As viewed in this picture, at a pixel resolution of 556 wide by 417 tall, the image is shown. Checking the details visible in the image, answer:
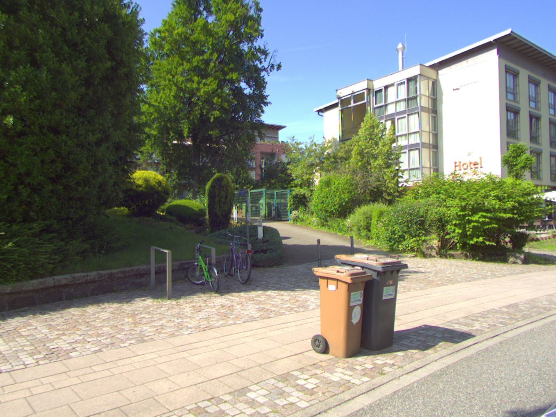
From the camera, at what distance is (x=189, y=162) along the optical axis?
3554 centimetres

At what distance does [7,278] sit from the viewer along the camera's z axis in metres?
6.03

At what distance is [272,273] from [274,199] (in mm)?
20636

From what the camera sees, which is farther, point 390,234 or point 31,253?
point 390,234

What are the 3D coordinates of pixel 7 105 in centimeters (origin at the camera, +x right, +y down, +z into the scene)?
(-443, -164, 622)

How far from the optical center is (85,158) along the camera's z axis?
8.09 metres

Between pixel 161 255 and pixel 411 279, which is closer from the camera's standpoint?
pixel 161 255

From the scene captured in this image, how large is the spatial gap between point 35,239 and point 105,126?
2706mm

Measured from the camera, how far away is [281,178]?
3461 cm

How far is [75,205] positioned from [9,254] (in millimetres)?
2218

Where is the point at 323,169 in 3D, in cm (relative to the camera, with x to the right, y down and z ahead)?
(297, -247, 2773)

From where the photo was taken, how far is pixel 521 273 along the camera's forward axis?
12050 mm

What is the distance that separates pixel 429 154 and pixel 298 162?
15.4 meters

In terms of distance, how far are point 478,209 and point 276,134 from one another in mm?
57008

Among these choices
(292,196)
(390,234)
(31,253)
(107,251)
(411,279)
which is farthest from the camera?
(292,196)

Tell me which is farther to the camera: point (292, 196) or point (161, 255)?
point (292, 196)

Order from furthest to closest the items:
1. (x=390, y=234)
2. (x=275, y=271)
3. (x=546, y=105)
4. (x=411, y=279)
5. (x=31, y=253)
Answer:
(x=546, y=105), (x=390, y=234), (x=275, y=271), (x=411, y=279), (x=31, y=253)

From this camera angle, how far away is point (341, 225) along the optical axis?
22.4 metres

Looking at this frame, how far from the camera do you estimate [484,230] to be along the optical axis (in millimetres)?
15547

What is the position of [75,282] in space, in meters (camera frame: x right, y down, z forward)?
(-3.67, 1.30, 6.96)

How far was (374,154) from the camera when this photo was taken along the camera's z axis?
1060 inches

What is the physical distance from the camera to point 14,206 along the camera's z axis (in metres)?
6.73

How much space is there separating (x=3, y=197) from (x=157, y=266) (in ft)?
10.6
